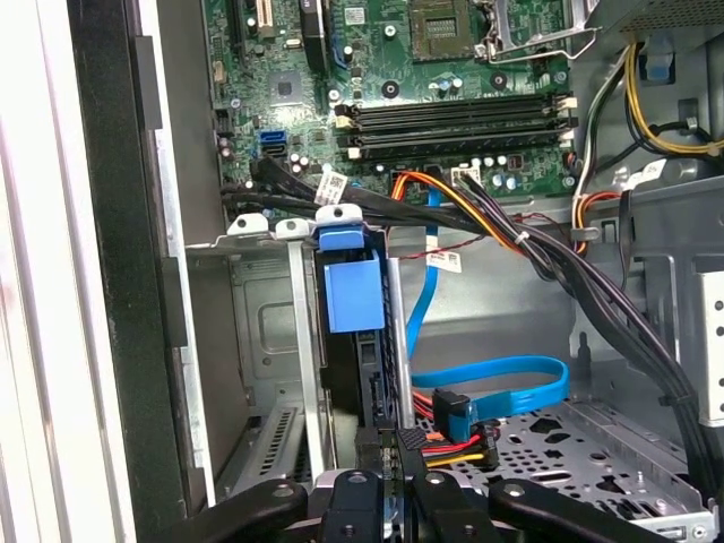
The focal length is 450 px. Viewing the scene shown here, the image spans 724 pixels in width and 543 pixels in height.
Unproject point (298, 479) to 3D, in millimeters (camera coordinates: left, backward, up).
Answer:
(30, -221, -100)

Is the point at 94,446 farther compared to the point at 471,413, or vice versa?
the point at 94,446

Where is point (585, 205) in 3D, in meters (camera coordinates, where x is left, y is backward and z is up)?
(-0.149, -0.295, 0.047)

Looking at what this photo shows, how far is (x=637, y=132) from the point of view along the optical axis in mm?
290

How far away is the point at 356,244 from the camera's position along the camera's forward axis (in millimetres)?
166

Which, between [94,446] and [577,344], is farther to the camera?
[94,446]

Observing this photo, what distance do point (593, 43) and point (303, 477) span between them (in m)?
0.320

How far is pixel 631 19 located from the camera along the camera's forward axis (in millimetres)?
265

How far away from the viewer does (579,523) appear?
0.091 metres

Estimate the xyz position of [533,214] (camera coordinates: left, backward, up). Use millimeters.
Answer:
(-122, -313, 43)

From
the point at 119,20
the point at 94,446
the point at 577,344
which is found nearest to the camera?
the point at 119,20

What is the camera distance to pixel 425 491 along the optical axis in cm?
10.8

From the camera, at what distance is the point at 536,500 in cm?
10.0

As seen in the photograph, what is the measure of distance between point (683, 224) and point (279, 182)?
0.209 m

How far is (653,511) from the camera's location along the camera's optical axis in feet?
0.623

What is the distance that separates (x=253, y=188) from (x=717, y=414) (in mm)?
266

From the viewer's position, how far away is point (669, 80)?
0.321 meters

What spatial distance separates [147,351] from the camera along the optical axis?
0.499ft

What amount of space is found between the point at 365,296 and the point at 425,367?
0.587ft

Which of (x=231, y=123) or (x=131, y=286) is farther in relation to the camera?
(x=231, y=123)

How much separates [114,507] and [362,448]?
286 millimetres

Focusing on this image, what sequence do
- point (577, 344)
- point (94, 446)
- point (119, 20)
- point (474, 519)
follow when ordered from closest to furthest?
point (474, 519) → point (119, 20) → point (577, 344) → point (94, 446)

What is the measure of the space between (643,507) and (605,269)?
134 millimetres
